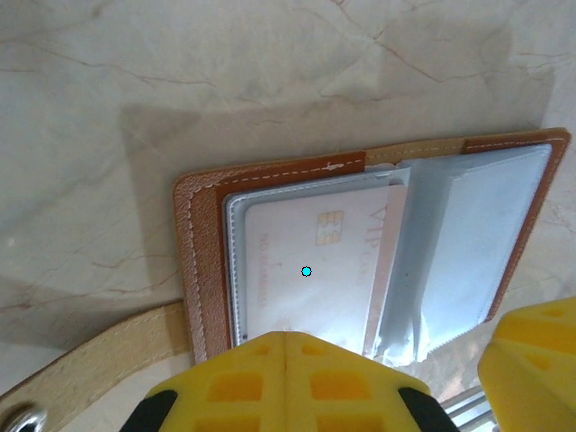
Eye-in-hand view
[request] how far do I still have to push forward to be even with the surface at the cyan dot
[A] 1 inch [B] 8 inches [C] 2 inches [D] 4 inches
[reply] A
